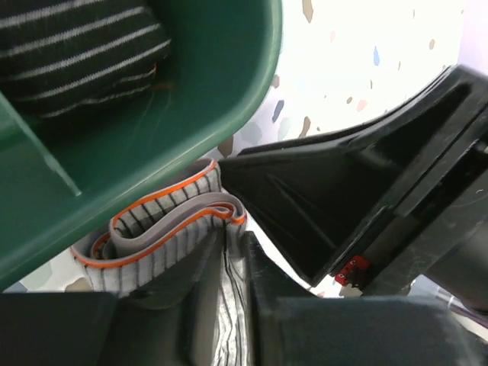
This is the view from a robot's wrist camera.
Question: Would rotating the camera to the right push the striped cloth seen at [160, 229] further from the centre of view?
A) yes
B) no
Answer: A

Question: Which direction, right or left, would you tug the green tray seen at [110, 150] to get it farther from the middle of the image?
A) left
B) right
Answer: A

